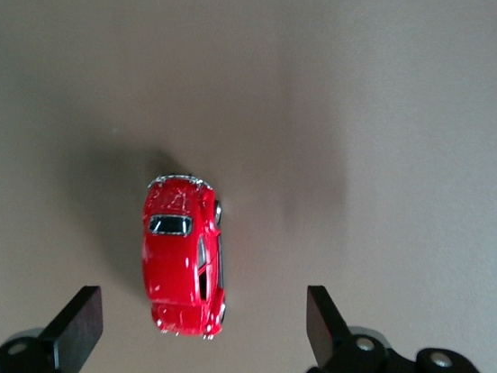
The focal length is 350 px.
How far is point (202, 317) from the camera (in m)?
0.213
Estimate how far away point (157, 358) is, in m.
0.274
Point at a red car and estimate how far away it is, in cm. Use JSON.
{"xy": [183, 211], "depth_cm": 19.5}
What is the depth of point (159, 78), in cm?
21.8
